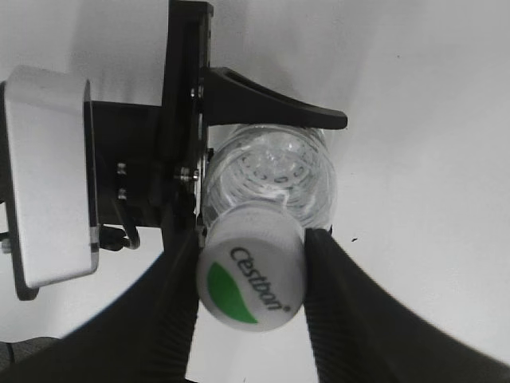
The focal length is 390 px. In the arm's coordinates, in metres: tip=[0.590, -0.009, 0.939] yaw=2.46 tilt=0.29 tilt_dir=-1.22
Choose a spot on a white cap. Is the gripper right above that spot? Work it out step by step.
White cap: at (252, 265)
Where the gripper would land: (253, 258)
Offset right in the picture ≈ 0.004 m
Offset up in the picture ≈ 0.007 m
Picture right, in the arm's axes = (cos(yaw), sin(yaw)) = (cos(2.46), sin(2.46)) = (-0.777, 0.630)
Picture up, in the arm's axes = (-sin(yaw), cos(yaw)) = (-0.630, -0.777)
Move = offset right × picture right + offset up × picture up = 0.004 × (-0.777, 0.630) + 0.007 × (-0.630, -0.777) = (-0.008, -0.003) m
Target = tip + move = (0.590, -0.009) + (-0.008, -0.003) = (0.582, -0.012) m
Distance to move = √((-0.008)² + (-0.003)²) = 0.009 m
Lined up (within 0.02 m)? 0.009 < 0.02, so yes
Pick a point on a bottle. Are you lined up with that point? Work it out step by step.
Bottle: at (269, 189)
Where the gripper would land: (253, 258)
Offset right in the picture ≈ -0.004 m
Offset up in the picture ≈ 0.007 m
Picture right, in the arm's axes = (cos(yaw), sin(yaw)) = (cos(2.46), sin(2.46)) = (-0.777, 0.630)
Picture up, in the arm's axes = (-sin(yaw), cos(yaw)) = (-0.630, -0.777)
Move = offset right × picture right + offset up × picture up = -0.004 × (-0.777, 0.630) + 0.007 × (-0.630, -0.777) = (-0.001, -0.008) m
Target = tip + move = (0.590, -0.009) + (-0.001, -0.008) = (0.589, -0.017) m
Distance to move = √((-0.001)² + (-0.008)²) = 0.008 m
Lined up (within 0.02 m)? 0.008 < 0.02, so yes
